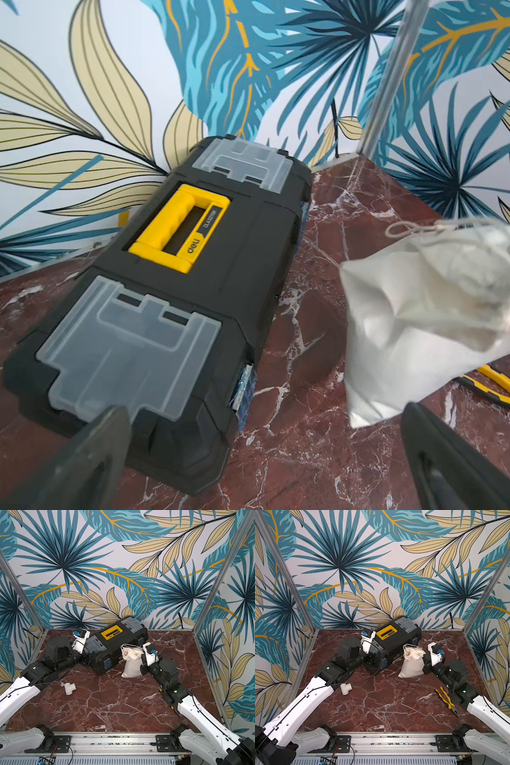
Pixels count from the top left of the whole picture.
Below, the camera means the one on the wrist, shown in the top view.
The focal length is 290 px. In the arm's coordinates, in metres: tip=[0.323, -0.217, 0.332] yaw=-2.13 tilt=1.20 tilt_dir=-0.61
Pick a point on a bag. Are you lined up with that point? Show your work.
Bag: at (431, 317)
Going straight down, the gripper lands at: (230, 495)
Gap right in the image ≈ 0.119 m
Gap up in the image ≈ 0.071 m
Image right, in the arm's axes = (cos(yaw), sin(yaw)) = (cos(-2.13), sin(-2.13)) = (-0.531, -0.848)
Image up, in the arm's axes = (-sin(yaw), cos(yaw)) = (0.848, -0.531)
Move = gap right × image right + gap up × image up = 0.119 × (-0.531, -0.848) + 0.071 × (0.848, -0.531) = (-0.003, -0.139) m
Target = tip + move = (0.323, -0.217) + (-0.003, -0.139) = (0.320, -0.356) m
Length of the move = √((-0.003)² + (-0.139)²) = 0.139 m
Lined up (within 0.02 m)? 0.139 ≥ 0.02, so no
